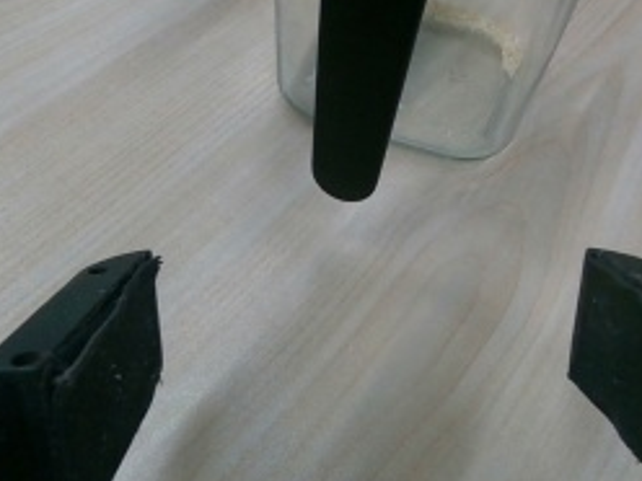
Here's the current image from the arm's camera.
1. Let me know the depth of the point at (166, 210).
0.149 meters
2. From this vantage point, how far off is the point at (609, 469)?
0.117 meters
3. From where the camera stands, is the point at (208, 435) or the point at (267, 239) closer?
the point at (208, 435)
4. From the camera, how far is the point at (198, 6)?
0.199 meters
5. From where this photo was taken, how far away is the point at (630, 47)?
0.197 meters
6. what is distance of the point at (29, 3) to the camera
0.196 meters
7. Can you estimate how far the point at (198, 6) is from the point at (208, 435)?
0.150 meters
